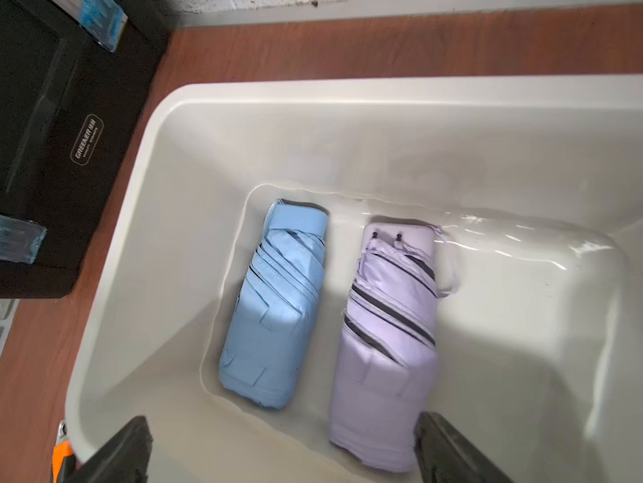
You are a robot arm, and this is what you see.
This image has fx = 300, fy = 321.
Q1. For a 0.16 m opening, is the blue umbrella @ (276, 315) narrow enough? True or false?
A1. true

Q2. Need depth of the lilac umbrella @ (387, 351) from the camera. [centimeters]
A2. About 20.6 cm.

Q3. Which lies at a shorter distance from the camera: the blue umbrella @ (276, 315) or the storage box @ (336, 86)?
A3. That's the storage box.

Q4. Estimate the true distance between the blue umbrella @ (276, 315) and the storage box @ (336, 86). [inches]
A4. Around 6.3 in.

